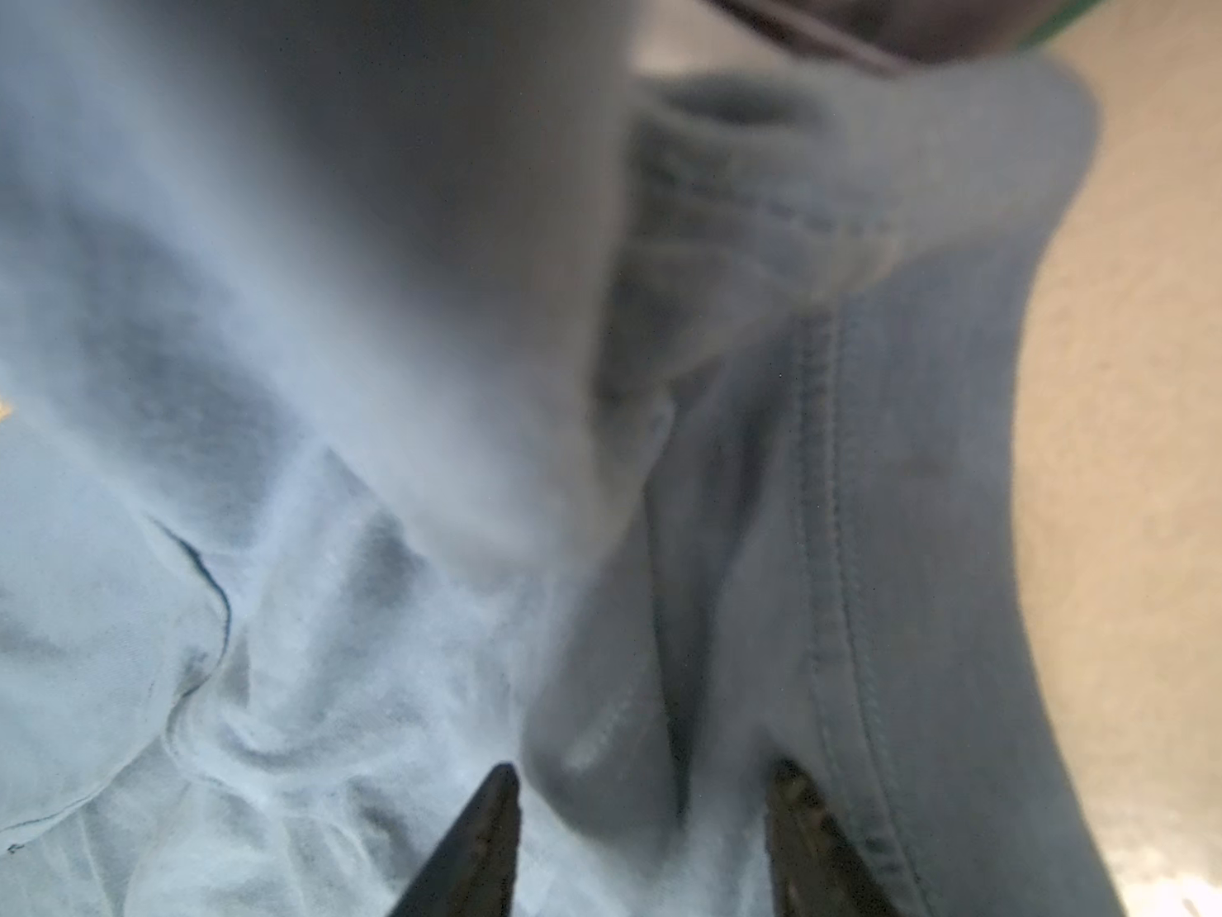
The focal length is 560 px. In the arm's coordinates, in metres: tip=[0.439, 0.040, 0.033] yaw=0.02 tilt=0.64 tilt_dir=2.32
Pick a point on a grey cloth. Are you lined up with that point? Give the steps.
Grey cloth: pixel (243, 566)
Going straight down, the gripper lands at: (656, 788)
Gap right in the picture ≈ -0.103 m
Gap up in the picture ≈ 0.033 m
Picture right, in the arm's axes = (cos(yaw), sin(yaw)) = (cos(0.02), sin(0.02)) = (1.000, 0.020)
Picture up, in the arm's axes = (-sin(yaw), cos(yaw)) = (-0.020, 1.000)
Move = gap right × picture right + gap up × picture up = -0.103 × (1.000, 0.020) + 0.033 × (-0.020, 1.000) = (-0.104, 0.031) m
New position = tip + move = (0.439, 0.040) + (-0.104, 0.031) = (0.335, 0.071) m
Length of the move = √((-0.104)² + 0.031²) = 0.109 m
Lined up (within 0.02 m)? 0.109 ≥ 0.02, so no
